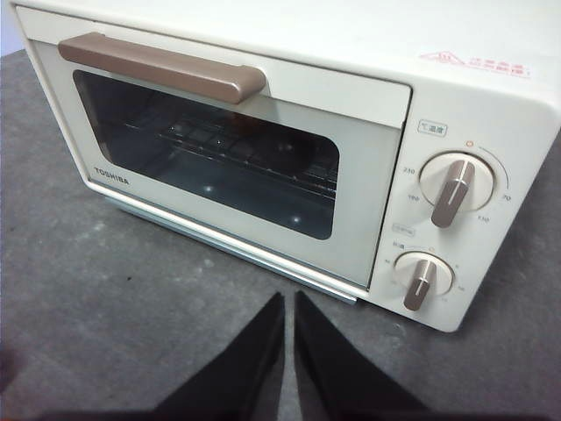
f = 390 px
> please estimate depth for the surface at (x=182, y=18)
The surface at (x=182, y=18) sits about 238 millimeters away.
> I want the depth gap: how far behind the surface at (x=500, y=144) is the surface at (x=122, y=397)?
It's 91 millimeters deeper.
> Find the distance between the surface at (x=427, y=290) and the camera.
239 millimeters, roughly.
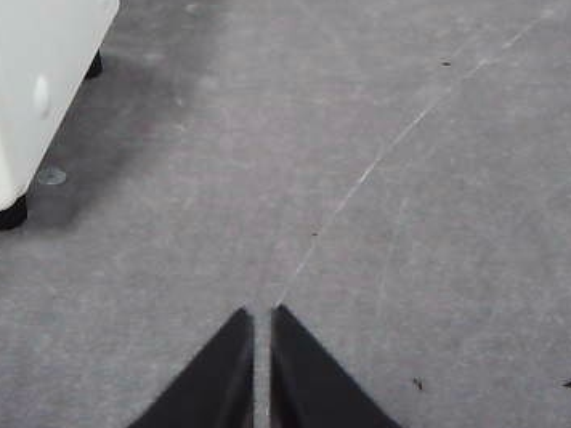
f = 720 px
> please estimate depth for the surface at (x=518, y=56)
The surface at (x=518, y=56) sits about 455 millimeters away.
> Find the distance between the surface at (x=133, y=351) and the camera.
266 millimeters, roughly.
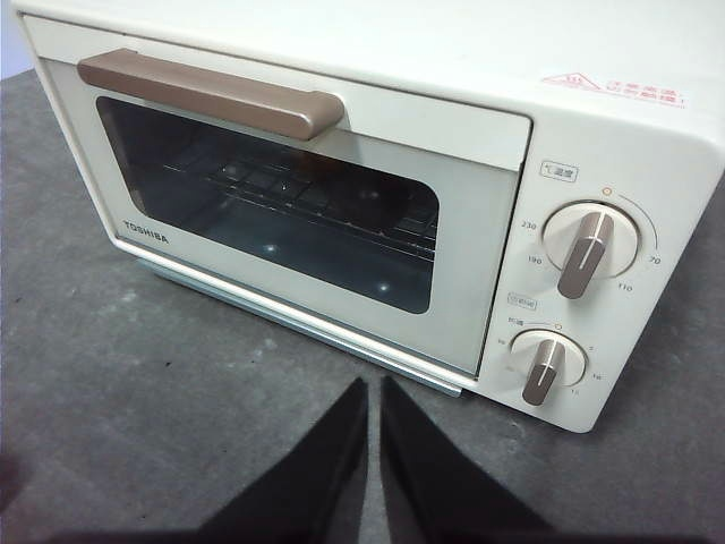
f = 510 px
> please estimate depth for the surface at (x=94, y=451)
The surface at (x=94, y=451) sits about 301 millimeters away.
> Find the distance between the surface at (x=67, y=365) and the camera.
347 millimeters, roughly.
